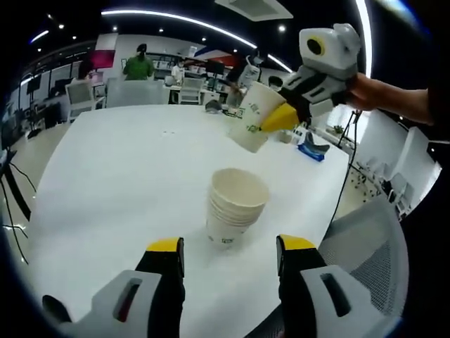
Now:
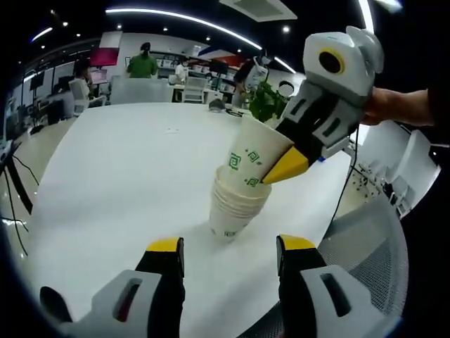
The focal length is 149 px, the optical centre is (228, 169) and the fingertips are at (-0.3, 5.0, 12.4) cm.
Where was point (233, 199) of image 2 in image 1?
[230, 208]
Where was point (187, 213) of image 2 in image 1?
[184, 218]
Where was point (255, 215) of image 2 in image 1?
[253, 222]
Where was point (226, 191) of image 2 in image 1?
[222, 201]
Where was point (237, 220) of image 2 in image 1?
[234, 228]
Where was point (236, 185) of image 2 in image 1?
[233, 192]
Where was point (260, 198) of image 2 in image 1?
[257, 205]
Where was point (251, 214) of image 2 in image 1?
[248, 222]
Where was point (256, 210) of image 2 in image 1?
[253, 217]
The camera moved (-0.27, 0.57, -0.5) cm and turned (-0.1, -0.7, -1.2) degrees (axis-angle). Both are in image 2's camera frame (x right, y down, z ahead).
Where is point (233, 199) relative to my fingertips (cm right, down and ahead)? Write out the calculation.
Same point in image 1: (230, 208)
Lens distortion: small
Without the rotation = (230, 208) rotated by (0.1, 0.7, 1.2) degrees = (231, 208)
Disparity in y = 208 - 199 = 9 px, too small to triangulate
Estimated depth ≈ 16.4 cm
Right of the camera = (x - centre x) * depth / focal length = (233 - 228) * 16.4 / 149 = 0.6 cm
Down from the camera = (y - centre y) * depth / focal length = (199 - 169) * 16.4 / 149 = 3.3 cm
From the fingertips = (right, down, depth) - fingertips = (0.6, 3.3, 16.4) - (-0.3, 5.0, 12.4) = (0.9, -1.7, 4.0) cm
Between the fingers? no
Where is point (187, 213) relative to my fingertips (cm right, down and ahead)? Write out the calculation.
Same point in image 1: (184, 218)
Lens distortion: small
Without the rotation = (184, 218) rotated by (0.1, 0.7, 1.2) degrees = (185, 217)
Disparity in y = 217 - 213 = 4 px, too small to triangulate
Estimated depth ≈ 25.5 cm
Right of the camera ≈ -7.5 cm
Down from the camera ≈ 8.1 cm
From the fingertips = (right, down, depth) - fingertips = (-7.5, 8.1, 25.5) - (-0.3, 5.0, 12.4) = (-7.2, 3.1, 13.1) cm
Between the fingers? no
